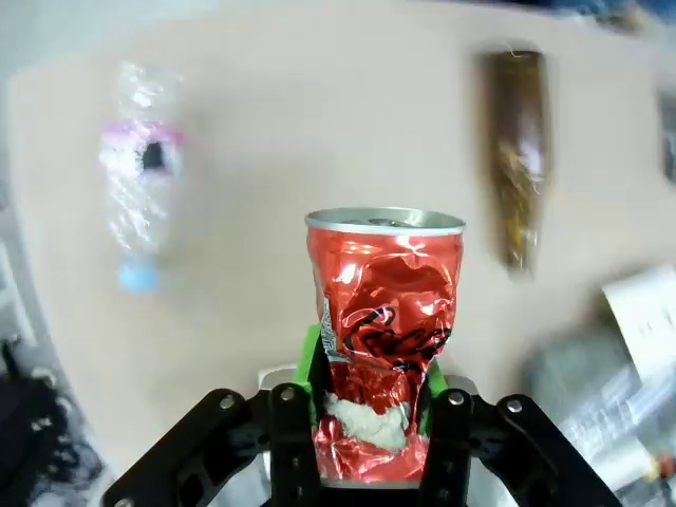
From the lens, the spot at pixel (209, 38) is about 26.1 cm away.
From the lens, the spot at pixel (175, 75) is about 26.8 cm away.
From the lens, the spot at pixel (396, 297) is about 10.9 cm away.
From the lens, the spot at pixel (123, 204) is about 25.1 cm away.
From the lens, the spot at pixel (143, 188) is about 25.2 cm away.
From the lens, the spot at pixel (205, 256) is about 31.6 cm away.
